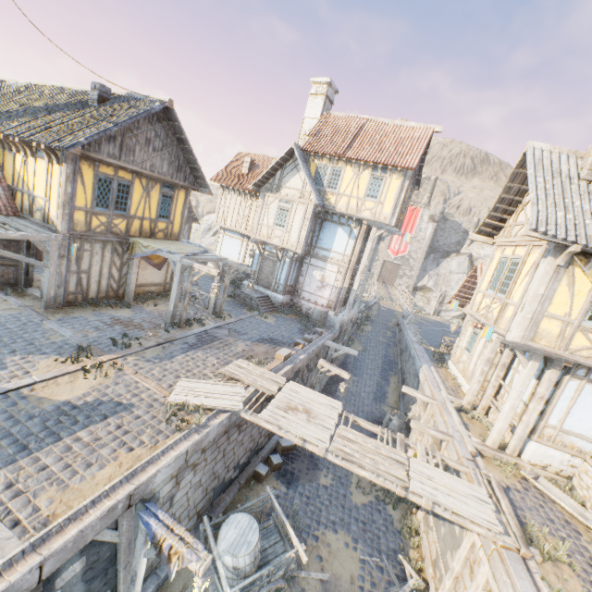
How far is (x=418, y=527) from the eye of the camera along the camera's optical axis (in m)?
10.3

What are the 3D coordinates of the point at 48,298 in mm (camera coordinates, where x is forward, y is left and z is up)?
(11227, 9385, -88)

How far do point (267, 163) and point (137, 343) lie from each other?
16.6 metres

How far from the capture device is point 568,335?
841 centimetres

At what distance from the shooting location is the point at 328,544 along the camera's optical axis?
8.98m

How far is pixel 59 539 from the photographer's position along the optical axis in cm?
454

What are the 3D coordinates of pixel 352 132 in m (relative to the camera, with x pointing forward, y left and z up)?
(17.72, -3.41, 9.77)

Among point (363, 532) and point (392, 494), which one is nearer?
point (363, 532)

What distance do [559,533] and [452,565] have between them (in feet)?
9.05

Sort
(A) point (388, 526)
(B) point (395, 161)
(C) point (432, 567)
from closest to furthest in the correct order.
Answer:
(C) point (432, 567) → (A) point (388, 526) → (B) point (395, 161)

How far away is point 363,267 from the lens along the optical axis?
1784 cm

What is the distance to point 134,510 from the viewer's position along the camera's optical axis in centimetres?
585

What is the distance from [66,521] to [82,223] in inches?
404

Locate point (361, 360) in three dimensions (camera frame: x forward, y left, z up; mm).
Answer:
(21594, -4757, -4690)

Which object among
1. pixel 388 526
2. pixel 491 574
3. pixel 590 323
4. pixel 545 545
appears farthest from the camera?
pixel 388 526

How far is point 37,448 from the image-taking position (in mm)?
5891

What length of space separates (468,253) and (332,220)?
131ft

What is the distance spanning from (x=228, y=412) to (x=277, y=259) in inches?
484

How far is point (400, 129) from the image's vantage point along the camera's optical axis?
57.5 ft

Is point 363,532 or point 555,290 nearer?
point 555,290

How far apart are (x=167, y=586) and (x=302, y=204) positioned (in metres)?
17.0

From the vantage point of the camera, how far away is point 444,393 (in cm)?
1318
